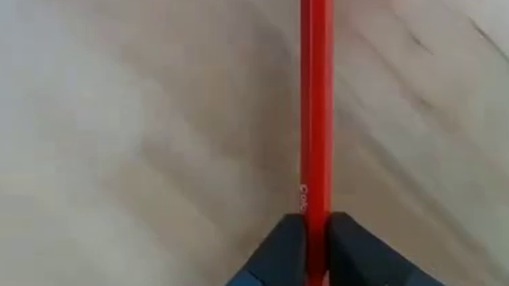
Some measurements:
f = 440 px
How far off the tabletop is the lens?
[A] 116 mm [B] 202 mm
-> A
